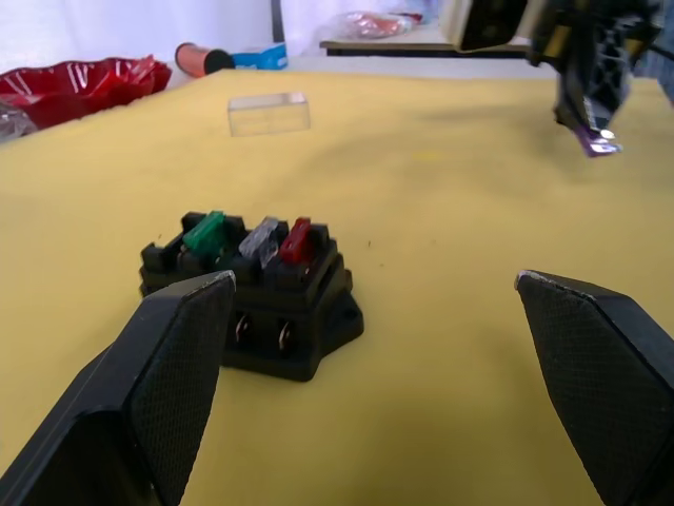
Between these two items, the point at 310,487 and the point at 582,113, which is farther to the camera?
the point at 582,113

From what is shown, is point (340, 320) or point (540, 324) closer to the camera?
point (540, 324)

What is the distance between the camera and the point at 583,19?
22.1 cm

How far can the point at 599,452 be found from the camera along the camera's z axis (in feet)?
0.230

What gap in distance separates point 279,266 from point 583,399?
0.085m

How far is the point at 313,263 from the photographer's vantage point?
0.443ft

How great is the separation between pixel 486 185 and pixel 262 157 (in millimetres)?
155

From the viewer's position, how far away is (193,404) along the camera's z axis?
0.245 feet

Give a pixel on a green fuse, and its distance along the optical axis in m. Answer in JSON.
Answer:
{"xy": [204, 232], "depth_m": 0.139}

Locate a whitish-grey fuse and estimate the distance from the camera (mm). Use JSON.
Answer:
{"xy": [260, 238], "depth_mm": 134}

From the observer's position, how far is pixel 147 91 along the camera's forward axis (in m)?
0.492

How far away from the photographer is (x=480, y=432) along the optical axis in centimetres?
10.3

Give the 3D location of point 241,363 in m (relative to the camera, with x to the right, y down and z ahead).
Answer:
(-0.029, 0.035, 0.132)

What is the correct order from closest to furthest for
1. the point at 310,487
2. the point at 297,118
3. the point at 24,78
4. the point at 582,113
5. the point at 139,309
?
the point at 139,309, the point at 310,487, the point at 582,113, the point at 297,118, the point at 24,78

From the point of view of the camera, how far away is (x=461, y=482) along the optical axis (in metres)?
0.093

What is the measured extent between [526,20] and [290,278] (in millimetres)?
226

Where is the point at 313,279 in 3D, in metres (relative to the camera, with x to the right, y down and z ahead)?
(-0.006, 0.009, 0.128)

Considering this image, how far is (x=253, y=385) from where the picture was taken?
12.7cm

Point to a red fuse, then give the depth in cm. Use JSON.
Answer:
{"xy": [296, 240], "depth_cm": 13.0}
